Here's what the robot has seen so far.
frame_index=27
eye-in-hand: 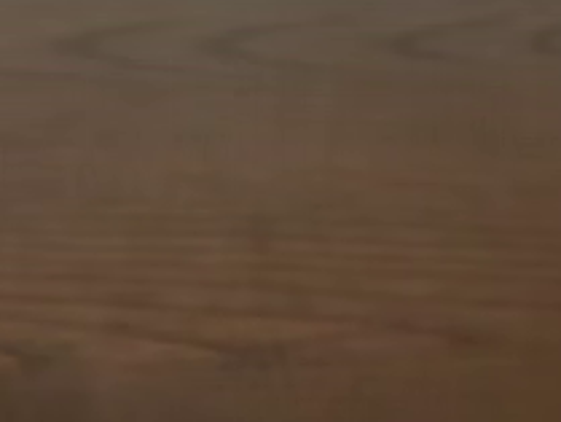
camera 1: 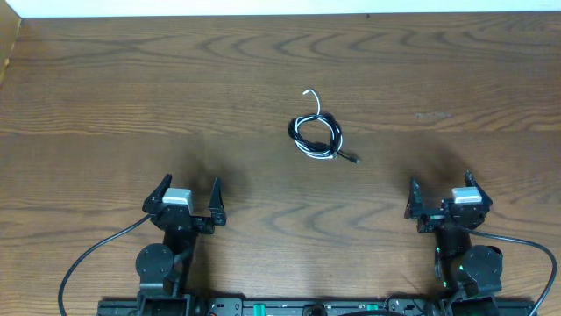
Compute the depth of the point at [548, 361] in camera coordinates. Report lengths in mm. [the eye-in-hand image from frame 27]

340

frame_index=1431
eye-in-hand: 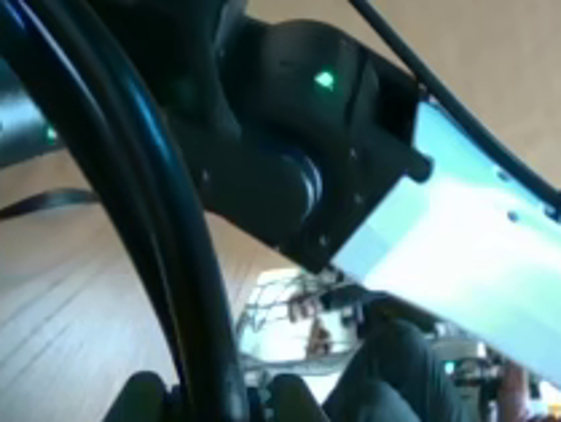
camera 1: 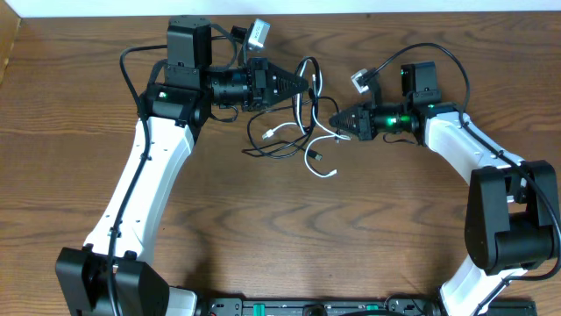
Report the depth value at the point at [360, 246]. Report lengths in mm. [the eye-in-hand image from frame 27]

384

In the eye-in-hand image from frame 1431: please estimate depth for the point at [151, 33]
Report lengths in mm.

275

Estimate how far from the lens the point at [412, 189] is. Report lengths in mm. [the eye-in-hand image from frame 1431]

293

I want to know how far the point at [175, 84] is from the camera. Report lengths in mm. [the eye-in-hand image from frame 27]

483

